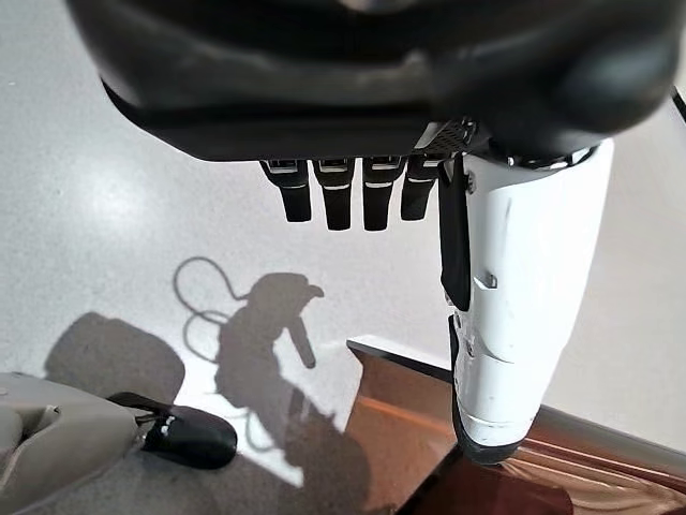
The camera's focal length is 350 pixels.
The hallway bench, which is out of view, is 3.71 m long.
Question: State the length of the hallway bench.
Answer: 3.71 m

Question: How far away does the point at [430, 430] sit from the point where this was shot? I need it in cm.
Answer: 58.6

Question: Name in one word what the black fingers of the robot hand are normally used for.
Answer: Grasping

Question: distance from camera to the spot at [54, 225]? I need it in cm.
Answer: 52.1

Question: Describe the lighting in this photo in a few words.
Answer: Bright light with strong shadows

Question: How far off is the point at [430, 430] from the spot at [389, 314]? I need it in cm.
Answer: 20.3

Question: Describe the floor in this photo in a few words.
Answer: Smooth, light grey, shiny floor

